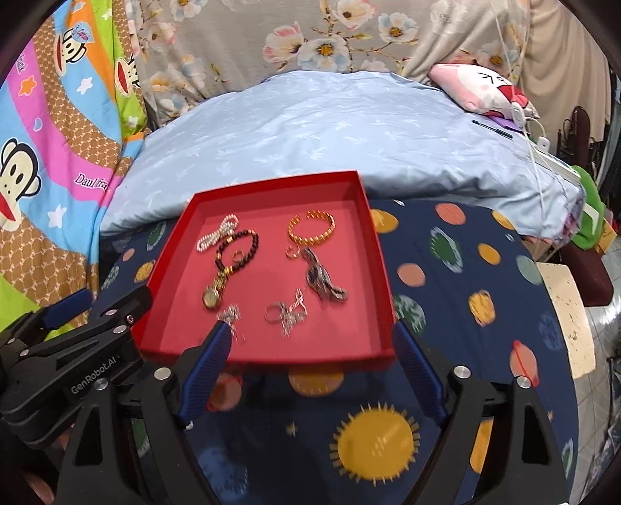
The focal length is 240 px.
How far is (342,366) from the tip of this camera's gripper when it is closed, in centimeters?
6.0

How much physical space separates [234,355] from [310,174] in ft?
0.779

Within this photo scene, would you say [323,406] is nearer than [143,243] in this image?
Yes

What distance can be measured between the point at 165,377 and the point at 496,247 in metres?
0.360

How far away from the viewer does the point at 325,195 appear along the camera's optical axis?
0.328 meters

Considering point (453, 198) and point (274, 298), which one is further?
point (453, 198)

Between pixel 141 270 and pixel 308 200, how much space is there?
0.919 ft

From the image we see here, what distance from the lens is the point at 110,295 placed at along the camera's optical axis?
281 mm

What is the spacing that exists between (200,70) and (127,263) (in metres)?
0.933

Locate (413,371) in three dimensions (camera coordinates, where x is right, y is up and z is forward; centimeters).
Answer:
(4.2, -4.5, 8.5)

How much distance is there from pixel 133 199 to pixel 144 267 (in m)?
0.180

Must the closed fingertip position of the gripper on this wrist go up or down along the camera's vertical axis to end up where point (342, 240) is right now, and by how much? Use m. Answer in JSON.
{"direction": "up", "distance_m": 0.062}

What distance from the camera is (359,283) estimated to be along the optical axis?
246 millimetres

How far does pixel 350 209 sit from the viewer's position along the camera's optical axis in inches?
12.72

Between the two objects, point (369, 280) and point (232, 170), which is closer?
point (369, 280)

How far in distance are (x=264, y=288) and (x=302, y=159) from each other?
0.224 meters

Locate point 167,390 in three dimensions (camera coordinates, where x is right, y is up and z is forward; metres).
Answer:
(-0.049, -0.044, 0.062)

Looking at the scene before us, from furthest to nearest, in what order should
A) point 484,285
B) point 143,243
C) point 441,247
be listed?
point 143,243 > point 441,247 > point 484,285

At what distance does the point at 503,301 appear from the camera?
20.4 cm

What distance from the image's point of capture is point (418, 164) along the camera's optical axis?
33.1 centimetres

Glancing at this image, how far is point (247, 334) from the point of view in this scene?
22.2cm

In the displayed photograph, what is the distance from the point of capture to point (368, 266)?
257 mm

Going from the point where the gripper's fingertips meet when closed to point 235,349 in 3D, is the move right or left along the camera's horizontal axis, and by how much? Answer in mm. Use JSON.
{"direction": "left", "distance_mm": 75}

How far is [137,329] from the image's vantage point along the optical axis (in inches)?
7.35

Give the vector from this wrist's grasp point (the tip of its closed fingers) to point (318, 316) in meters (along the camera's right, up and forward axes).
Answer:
(0.005, -0.017, 0.098)

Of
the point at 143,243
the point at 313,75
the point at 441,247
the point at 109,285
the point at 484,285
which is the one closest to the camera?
the point at 484,285

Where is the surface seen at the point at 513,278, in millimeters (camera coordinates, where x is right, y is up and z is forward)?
(249, -21, 220)
